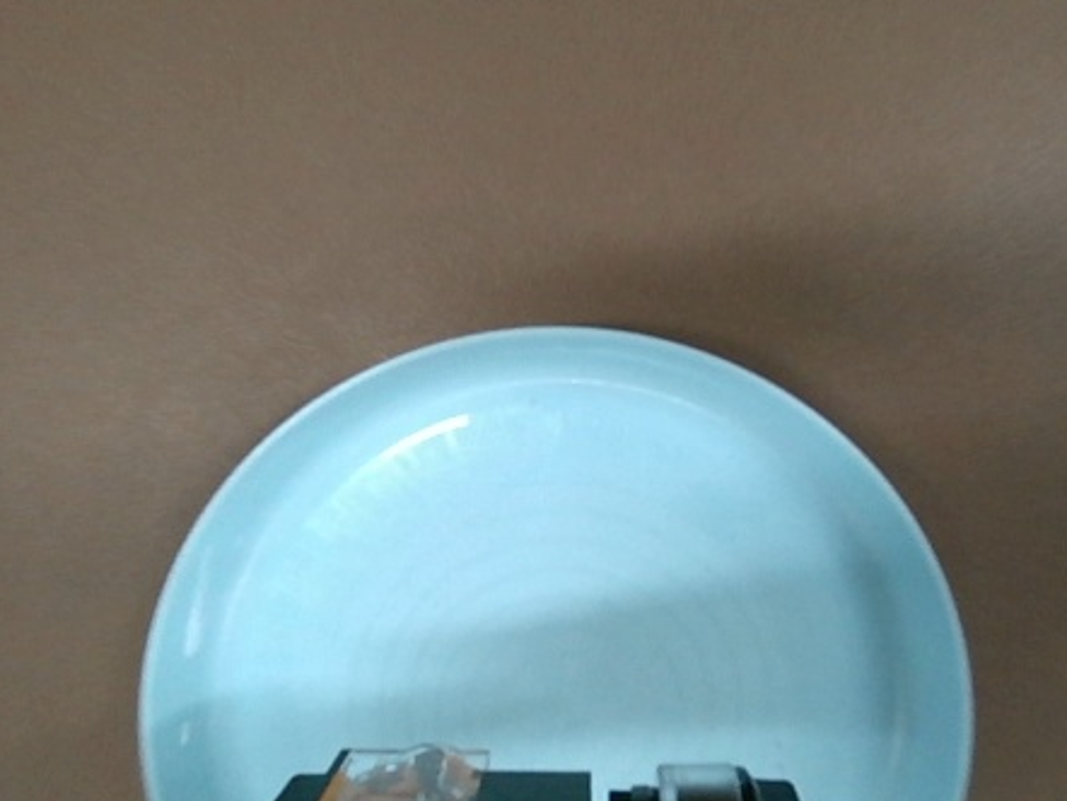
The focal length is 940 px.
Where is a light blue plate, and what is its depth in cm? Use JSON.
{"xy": [546, 546], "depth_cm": 21.6}
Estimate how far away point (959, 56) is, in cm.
20.8
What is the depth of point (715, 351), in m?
0.217
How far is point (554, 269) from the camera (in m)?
0.213
